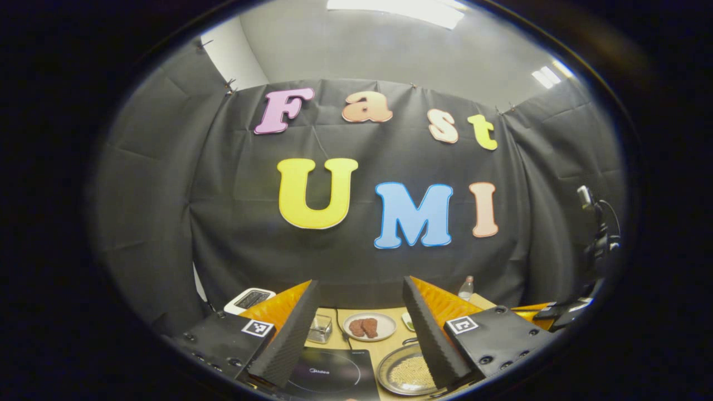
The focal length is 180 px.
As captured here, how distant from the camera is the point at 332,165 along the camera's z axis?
795 millimetres

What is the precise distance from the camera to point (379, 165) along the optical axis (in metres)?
0.814

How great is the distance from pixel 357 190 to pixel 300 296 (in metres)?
0.690

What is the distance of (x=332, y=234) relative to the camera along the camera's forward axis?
2.431 feet

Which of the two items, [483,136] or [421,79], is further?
[421,79]

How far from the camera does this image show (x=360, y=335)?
0.482 metres

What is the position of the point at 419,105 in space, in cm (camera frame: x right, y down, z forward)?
(39.7, -68.9, 91.5)

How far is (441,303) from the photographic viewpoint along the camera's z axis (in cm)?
9.2

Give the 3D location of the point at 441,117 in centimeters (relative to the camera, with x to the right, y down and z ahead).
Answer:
(53.7, -60.6, 90.8)

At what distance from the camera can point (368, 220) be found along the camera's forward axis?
2.516ft

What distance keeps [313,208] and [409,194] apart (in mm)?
437

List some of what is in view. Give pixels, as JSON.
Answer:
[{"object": "shallow metal pot", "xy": [406, 376]}, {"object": "small loop handle", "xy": [409, 341]}, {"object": "black induction cooktop", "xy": [332, 379]}]

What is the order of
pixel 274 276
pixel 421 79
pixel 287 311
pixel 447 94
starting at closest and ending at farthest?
pixel 287 311 < pixel 274 276 < pixel 447 94 < pixel 421 79

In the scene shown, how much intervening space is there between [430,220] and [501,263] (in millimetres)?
612

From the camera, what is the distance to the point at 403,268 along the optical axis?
2.418 feet

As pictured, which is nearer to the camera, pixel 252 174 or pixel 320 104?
pixel 252 174

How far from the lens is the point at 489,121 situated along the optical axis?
941 millimetres

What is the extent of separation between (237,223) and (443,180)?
1.023m
